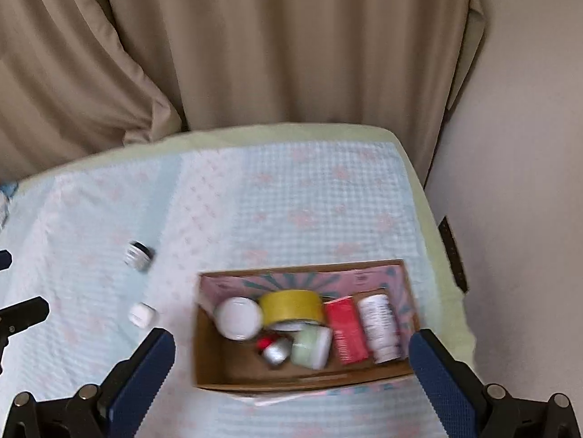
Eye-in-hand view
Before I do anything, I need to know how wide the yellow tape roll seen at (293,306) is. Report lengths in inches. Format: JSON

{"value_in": 1.8}

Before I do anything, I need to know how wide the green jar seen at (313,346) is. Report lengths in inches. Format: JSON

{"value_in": 2.1}

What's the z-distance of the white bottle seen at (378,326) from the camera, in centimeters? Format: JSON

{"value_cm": 39.0}

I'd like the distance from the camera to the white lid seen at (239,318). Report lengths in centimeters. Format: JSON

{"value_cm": 40.7}

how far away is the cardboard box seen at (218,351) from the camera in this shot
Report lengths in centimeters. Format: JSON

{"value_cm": 41.3}

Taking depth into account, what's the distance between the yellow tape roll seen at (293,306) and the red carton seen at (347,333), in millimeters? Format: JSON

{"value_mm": 95}

